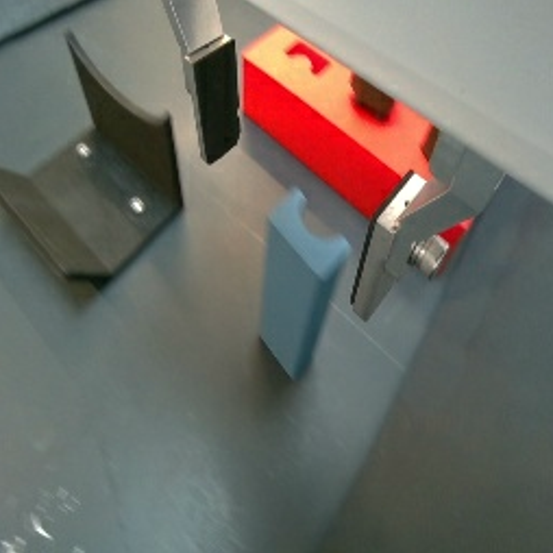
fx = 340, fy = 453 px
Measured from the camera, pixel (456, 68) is 6.7 centimetres away.
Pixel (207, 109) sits 13.0 centimetres from the camera.
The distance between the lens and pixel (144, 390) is 23.0 centimetres.
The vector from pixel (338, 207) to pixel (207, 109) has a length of 20.4 centimetres.
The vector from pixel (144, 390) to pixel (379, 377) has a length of 16.7 centimetres.
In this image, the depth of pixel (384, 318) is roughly 27.0 centimetres.
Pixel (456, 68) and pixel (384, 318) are 21.6 centimetres apart.
